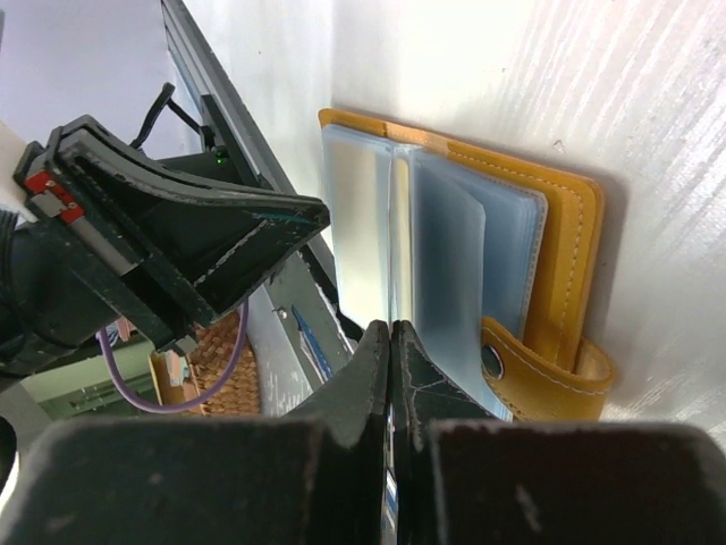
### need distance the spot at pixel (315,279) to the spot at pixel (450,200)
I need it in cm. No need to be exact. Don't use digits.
nineteen centimetres

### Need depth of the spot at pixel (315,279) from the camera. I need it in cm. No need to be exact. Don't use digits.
thirty-three centimetres

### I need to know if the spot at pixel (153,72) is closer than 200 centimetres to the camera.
yes

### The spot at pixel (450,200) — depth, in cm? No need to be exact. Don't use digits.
fifteen centimetres

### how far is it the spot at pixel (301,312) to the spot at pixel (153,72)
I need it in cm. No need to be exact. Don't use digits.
forty-six centimetres

